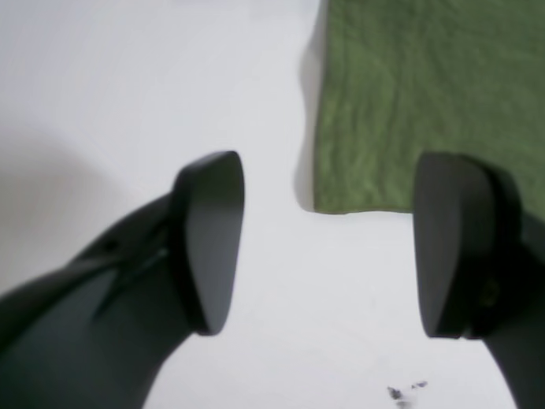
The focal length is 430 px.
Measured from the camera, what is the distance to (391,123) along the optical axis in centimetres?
21.5

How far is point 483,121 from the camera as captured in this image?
0.711ft

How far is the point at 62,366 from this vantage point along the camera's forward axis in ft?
0.224

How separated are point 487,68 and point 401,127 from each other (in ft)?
0.214

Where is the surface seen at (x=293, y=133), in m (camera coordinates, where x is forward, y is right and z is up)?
(0.216, 0.011, 0.035)

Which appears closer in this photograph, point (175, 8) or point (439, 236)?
point (439, 236)

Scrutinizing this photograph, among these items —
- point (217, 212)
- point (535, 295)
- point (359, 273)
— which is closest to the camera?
point (535, 295)

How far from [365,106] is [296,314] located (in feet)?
0.360

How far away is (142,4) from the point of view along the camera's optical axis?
23.2cm

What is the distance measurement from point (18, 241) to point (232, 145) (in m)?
0.102

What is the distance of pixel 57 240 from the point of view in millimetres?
204

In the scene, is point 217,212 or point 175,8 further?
point 175,8

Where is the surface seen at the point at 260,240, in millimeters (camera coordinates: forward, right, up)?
(204, -5, -17)

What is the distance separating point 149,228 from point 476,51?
216 mm

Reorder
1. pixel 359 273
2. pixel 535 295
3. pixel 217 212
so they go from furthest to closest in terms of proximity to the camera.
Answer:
pixel 359 273 → pixel 217 212 → pixel 535 295

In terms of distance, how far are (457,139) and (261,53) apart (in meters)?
0.111

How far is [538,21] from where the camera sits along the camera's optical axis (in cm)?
23.4

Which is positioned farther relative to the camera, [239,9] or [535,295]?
[239,9]

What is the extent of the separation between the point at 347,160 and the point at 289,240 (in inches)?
1.93

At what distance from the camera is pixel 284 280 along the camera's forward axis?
199 millimetres

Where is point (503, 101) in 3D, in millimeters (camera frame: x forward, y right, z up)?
(220, 127, 57)

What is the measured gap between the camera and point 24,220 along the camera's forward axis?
0.678 feet

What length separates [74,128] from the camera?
0.217 m
